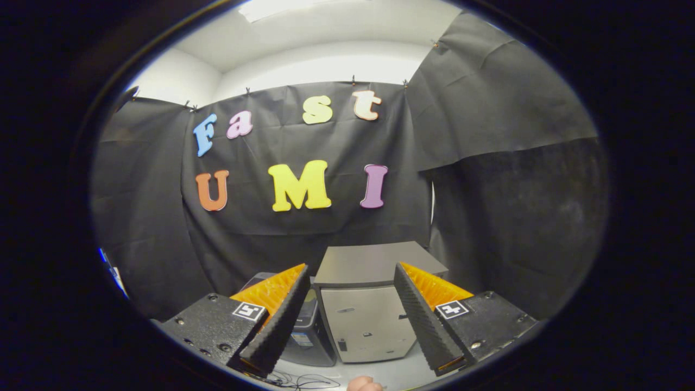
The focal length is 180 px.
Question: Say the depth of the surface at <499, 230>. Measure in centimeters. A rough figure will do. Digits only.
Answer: 43

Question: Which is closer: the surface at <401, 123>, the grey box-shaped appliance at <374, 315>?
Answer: grey box-shaped appliance at <374, 315>

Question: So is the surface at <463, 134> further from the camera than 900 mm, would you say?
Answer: No

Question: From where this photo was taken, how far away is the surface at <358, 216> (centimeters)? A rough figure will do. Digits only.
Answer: 101

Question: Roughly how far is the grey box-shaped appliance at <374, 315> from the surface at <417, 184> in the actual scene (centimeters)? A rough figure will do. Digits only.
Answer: 83

